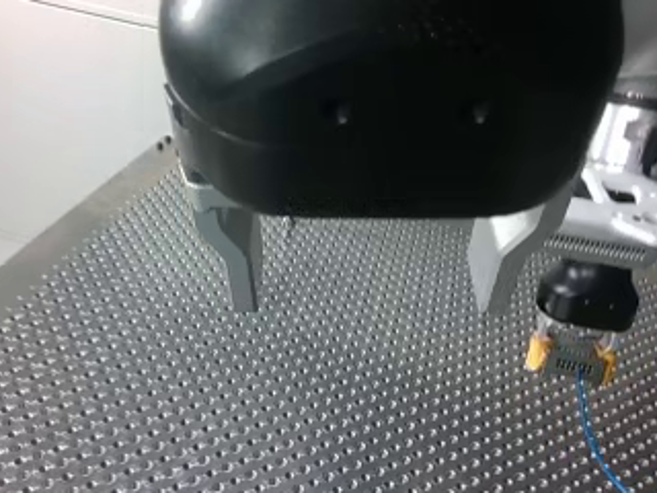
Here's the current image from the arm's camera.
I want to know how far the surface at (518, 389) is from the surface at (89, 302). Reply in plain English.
Approximately 447 millimetres.
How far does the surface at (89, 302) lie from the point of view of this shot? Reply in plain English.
The surface at (89, 302) sits about 635 millimetres away.
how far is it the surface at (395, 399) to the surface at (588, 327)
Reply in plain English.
Approximately 198 millimetres.
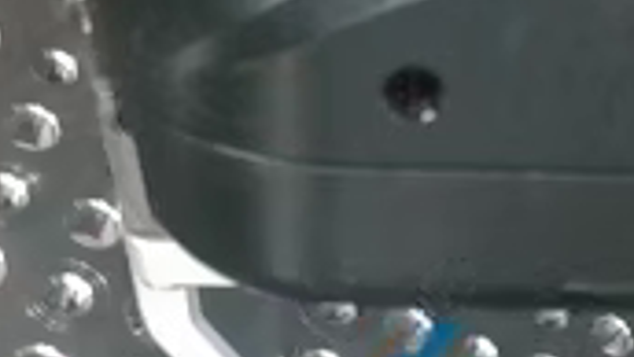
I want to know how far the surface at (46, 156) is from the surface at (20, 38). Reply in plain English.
Approximately 22 millimetres.
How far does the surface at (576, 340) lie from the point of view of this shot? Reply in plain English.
The surface at (576, 340) sits about 202 millimetres away.
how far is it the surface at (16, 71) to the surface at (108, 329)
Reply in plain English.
Approximately 47 millimetres.
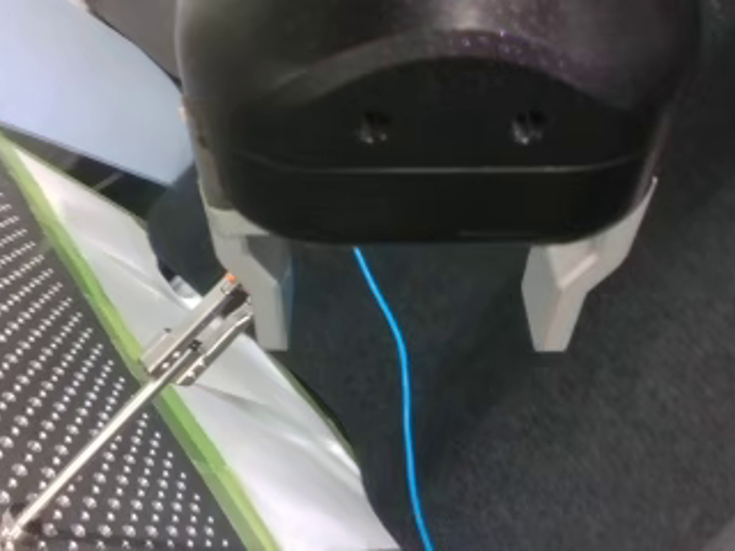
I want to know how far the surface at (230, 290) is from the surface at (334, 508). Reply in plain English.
Approximately 461 millimetres.
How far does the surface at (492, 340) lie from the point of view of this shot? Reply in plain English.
The surface at (492, 340) sits about 855 millimetres away.
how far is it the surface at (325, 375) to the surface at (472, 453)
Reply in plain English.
Approximately 302 millimetres.
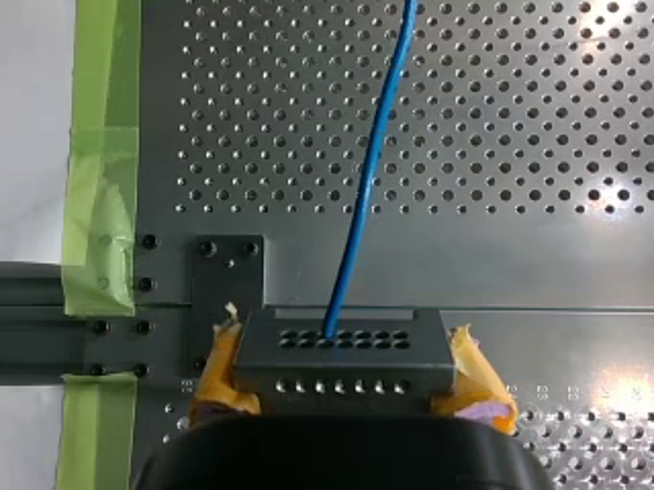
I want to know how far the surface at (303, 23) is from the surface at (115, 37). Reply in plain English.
Approximately 141 millimetres.
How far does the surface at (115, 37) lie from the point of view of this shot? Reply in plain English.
The surface at (115, 37) sits about 468 millimetres away.
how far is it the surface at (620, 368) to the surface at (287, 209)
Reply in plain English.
Approximately 250 millimetres.
